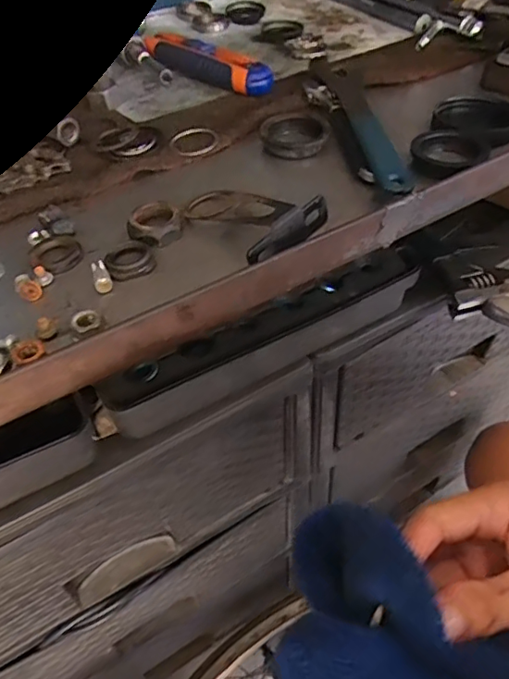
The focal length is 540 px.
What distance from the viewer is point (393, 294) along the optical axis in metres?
0.404

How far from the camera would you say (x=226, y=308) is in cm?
26.3

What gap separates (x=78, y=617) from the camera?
43.4 centimetres

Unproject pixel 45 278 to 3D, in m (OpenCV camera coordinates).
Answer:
(-0.111, -0.032, 0.286)

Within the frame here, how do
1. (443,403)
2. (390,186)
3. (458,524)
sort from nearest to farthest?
(458,524), (390,186), (443,403)

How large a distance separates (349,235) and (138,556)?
0.329 meters

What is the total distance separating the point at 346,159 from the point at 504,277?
0.550ft

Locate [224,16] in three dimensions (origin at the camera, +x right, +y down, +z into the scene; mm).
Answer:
(-30, -320, 532)

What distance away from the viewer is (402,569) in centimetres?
23.1

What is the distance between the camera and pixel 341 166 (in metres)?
0.348

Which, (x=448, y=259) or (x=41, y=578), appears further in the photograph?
(x=448, y=259)

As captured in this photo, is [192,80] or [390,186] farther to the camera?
[192,80]

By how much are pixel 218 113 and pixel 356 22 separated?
0.758 ft

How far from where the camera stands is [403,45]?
47.5 centimetres

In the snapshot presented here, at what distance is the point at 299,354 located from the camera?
0.380 meters

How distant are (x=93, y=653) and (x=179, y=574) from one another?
11.2cm

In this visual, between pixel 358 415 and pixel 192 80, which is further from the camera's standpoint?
pixel 358 415

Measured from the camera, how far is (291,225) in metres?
0.284

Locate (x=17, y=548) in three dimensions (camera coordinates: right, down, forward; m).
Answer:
(-0.153, 0.135, 0.346)

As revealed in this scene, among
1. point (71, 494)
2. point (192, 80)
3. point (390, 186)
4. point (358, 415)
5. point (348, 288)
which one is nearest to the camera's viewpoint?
point (390, 186)

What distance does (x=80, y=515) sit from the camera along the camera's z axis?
357 mm

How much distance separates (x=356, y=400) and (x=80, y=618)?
0.291m

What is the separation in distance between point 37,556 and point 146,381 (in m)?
0.142
